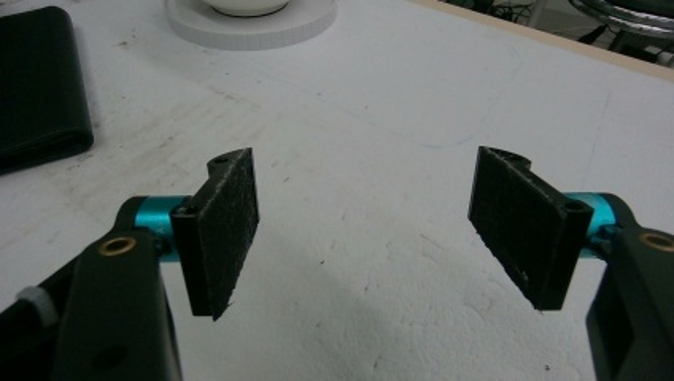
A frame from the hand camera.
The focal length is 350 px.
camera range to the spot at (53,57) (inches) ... 10
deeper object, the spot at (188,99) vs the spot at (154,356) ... spot at (188,99)
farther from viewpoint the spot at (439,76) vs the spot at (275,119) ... spot at (439,76)
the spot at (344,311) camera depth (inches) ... 6
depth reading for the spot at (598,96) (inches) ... 11
